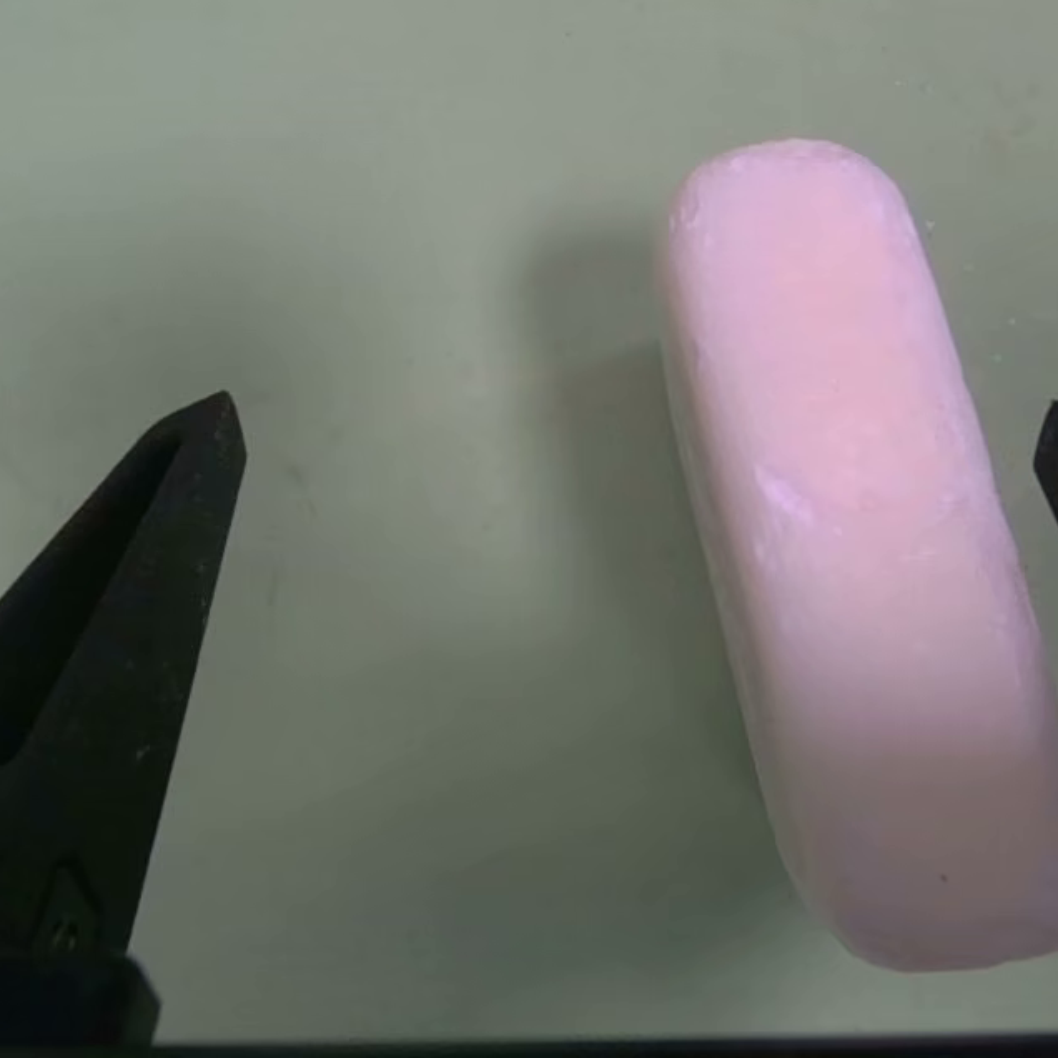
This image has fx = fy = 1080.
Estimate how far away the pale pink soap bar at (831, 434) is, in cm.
10.9
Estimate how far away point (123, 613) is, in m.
0.09
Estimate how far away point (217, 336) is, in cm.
17.6
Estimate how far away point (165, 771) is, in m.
0.10
